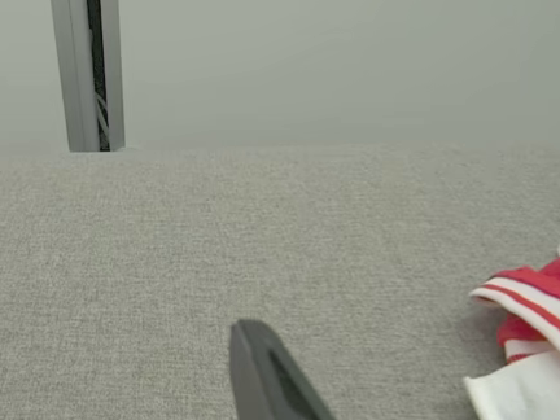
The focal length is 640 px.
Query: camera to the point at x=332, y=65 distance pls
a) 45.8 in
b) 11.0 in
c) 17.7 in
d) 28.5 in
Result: d
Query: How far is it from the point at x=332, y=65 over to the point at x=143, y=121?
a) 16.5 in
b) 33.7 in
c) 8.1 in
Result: c
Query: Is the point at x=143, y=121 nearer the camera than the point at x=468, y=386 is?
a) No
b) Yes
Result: a
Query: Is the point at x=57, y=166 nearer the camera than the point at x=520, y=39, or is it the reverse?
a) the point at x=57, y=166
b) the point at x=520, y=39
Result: a
